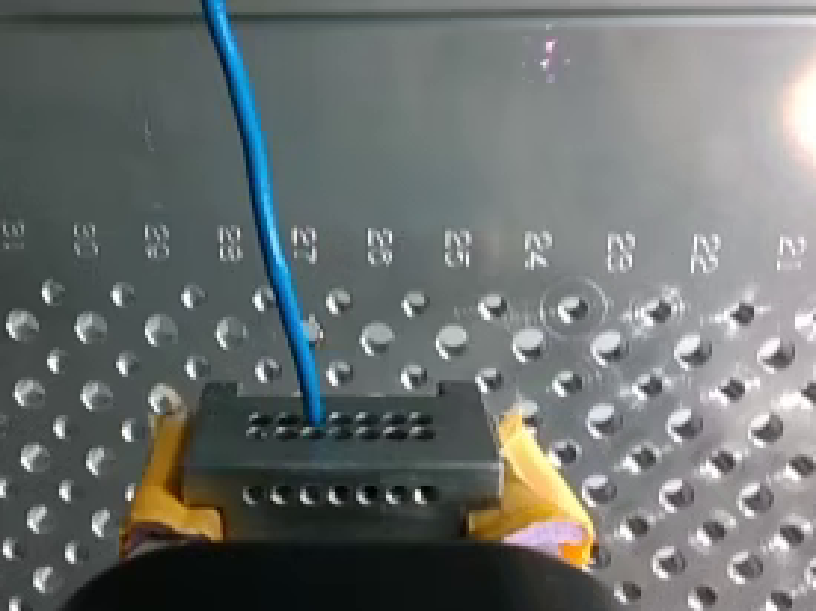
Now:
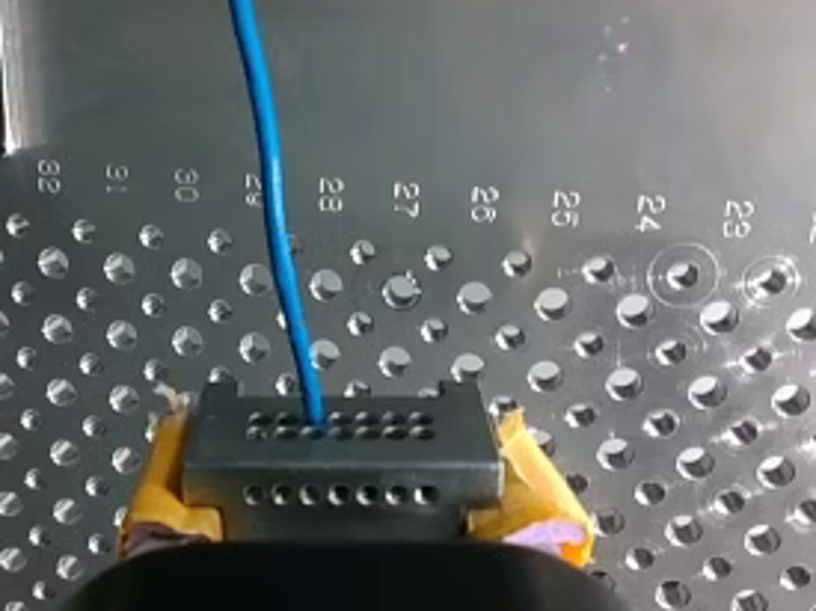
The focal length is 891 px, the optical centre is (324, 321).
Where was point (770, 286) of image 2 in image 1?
[660, 314]
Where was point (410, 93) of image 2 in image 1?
[302, 141]
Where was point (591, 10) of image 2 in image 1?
[470, 55]
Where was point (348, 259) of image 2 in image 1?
[250, 306]
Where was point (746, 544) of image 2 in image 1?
[657, 566]
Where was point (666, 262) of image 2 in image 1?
[560, 296]
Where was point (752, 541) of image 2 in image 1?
[663, 563]
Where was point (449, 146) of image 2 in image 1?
[343, 192]
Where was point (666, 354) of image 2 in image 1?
[567, 385]
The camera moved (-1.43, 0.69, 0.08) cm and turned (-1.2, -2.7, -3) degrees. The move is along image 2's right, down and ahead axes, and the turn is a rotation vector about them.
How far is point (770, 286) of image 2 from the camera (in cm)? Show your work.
In image 1: (660, 314)
Lens distortion: small
With the camera's turn undone = (660, 314) rotated by (1.2, 2.7, 3) degrees = (709, 314)
Shift in x = 709 - 770 = -61 px
Pixels from centre = 709 - 324 = 385 px
Depth = (focal length × move right - pixels from centre × move ahead) / shift = (891 × (-1.43) - 385 × 0.08) / (-61) = (-1274.13 - 30.8) / (-61) = -1304.93 / (-61) = 21.4 cm
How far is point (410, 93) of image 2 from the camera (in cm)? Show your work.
In image 1: (302, 141)
Lens distortion: small
With the camera's turn undone = (302, 141) rotated by (1.2, 2.7, 3) degrees = (354, 122)
Shift in x = 354 - 410 = -56 px
Pixels from centre = 354 - 324 = 30 px
Depth = (focal length × move right - pixels from centre × move ahead) / shift = (891 × (-1.43) - 30 × 0.08) / (-56) = (-1274.13 - 2.4) / (-56) = -1276.53 / (-56) = 22.8 cm
